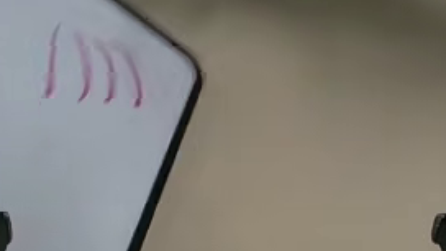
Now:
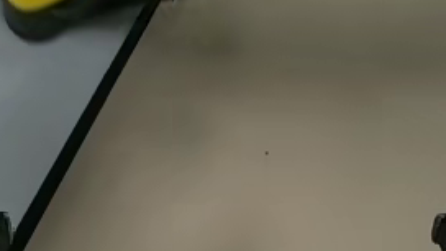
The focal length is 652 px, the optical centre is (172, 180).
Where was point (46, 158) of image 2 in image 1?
out of view
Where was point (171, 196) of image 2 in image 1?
out of view
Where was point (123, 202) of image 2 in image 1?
out of view
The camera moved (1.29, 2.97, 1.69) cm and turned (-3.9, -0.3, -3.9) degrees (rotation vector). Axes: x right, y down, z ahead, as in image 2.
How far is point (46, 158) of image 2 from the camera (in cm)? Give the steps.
Same point in image 1: out of view, so can't triangulate
Estimated depth: about 20.0 cm
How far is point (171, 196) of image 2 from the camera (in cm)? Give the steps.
Same point in image 1: out of view, so can't triangulate
Estimated depth: about 20.4 cm
